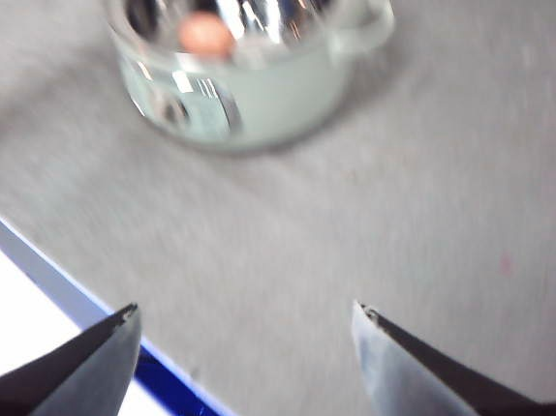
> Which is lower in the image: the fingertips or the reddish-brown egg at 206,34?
the fingertips
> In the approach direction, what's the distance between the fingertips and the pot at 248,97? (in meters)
0.286
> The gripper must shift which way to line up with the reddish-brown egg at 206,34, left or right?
left
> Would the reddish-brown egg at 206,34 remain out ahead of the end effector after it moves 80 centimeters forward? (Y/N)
N
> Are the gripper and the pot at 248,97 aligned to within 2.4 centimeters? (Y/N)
N
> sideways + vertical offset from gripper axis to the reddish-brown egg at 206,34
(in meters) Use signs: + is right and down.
[-0.048, -0.097]
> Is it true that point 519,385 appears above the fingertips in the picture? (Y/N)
N
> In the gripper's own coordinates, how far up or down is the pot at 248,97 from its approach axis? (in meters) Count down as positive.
-0.044
